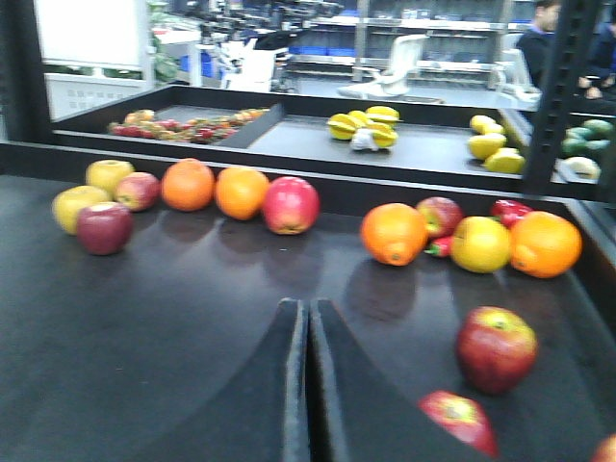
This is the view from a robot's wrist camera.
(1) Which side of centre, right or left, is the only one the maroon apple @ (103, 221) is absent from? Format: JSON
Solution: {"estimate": "right"}
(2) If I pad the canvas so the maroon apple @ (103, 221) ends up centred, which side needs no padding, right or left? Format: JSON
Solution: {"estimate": "right"}
